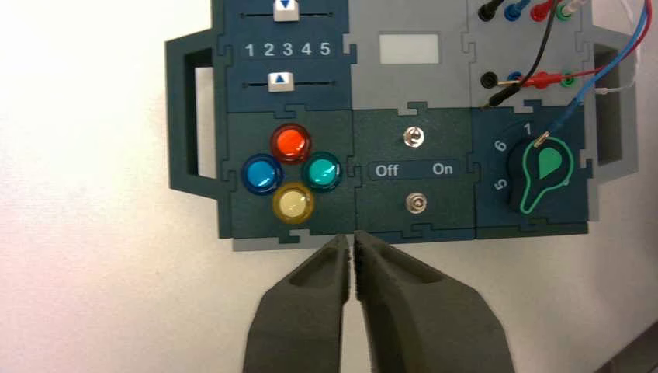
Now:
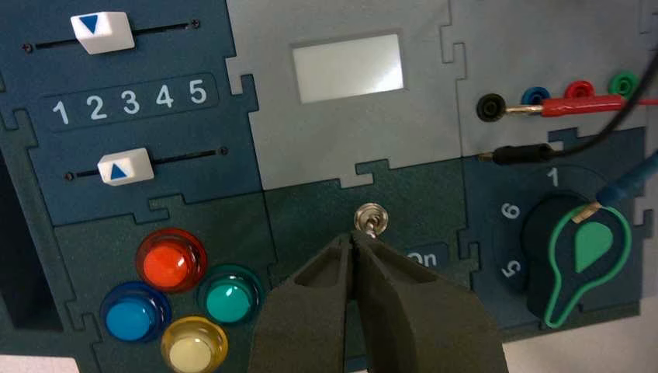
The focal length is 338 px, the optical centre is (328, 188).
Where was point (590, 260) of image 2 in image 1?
[548, 172]
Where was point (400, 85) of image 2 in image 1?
[437, 61]
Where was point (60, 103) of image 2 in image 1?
[250, 45]
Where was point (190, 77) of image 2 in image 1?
[323, 40]
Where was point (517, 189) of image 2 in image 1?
[505, 132]
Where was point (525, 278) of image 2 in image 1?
[509, 192]
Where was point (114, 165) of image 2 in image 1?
[278, 75]
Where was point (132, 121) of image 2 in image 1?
[286, 59]
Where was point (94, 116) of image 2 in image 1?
[266, 54]
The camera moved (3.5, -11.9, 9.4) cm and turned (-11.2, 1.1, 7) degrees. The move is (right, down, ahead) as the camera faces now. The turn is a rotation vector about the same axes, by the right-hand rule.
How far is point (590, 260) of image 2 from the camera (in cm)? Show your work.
Same point in image 1: (548, 172)
Lens distortion: small
With the camera's turn undone = (548, 172) rotated by (11.2, -1.1, -7) degrees = (539, 78)
Parallax in y = 78 - 260 = -182 px
Pixels from centre = 78 - 188 = -110 px
Depth = (focal length · move down - pixels from centre · move ahead) / parallax = (338 · (-11.9) - (-110) · 9.4) / (-182) = (-4022.2 - (-1034)) / (-182) = -2988.2 / (-182) = 16.4 cm
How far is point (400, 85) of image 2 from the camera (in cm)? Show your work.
Same point in image 1: (437, 61)
Lens distortion: small
With the camera's turn undone = (437, 61) rotated by (11.2, -1.1, -7) degrees = (419, -34)
Parallax in y = -34 - 85 = -119 px
Pixels from centre = -34 - 188 = -222 px
Depth = (focal length · move down - pixels from centre · move ahead) / parallax = (338 · (-11.9) - (-222) · 9.4) / (-119) = (-4022.2 - (-2086.8)) / (-119) = -1935.4 / (-119) = 16.3 cm
